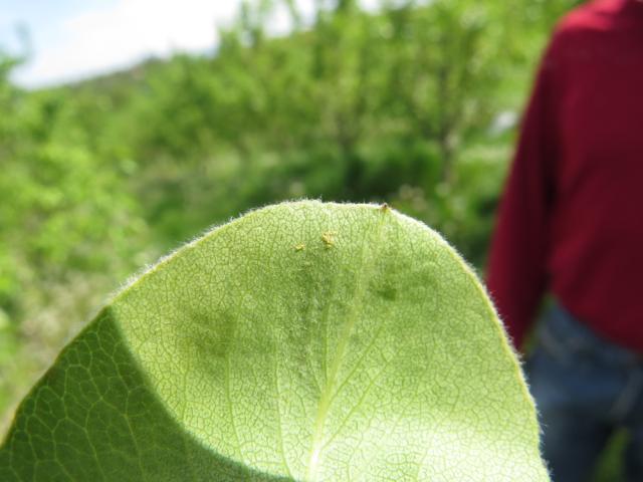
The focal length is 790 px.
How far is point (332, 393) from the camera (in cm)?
60.6
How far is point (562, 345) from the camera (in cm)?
130.0
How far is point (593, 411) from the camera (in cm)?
127.3
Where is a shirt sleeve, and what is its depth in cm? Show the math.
Pixel: (526, 212)
Edges: (514, 344), (554, 40)
Size in the image = sqrt((554 - 514)^2 + (344 - 40)^2) = 307 px
Real size ≈ 52.0 cm
Distance = focal length * real size / size in the image = 790 * 52.0 / 307 = 133.8 cm
